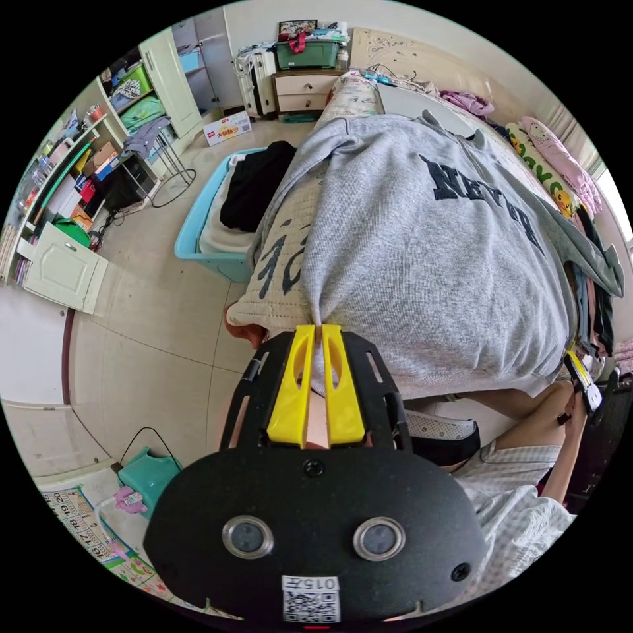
- Checking: how far is point (182, 463) from my camera right now?
1: 79 cm 2: 54 cm
- 2
- Which of point (200, 335) and point (397, 211) is at the greater distance from the camera?
1: point (200, 335) 2: point (397, 211)
- 1
- Let me know whether point (231, 281) is farther from the camera than 50 cm.
1: No 2: Yes
- 2
- Give me the depth of point (463, 194).
1: 81 cm 2: 31 cm 3: 20 cm 4: 51 cm
- 3
- depth of point (202, 345)
1: 65 cm 2: 31 cm
- 1
- depth of point (224, 240)
1: 13 cm 2: 24 cm 3: 7 cm 4: 46 cm
- 4
- how far away is point (200, 335) from point (231, 281)
1: 25 cm 2: 18 cm
- 1
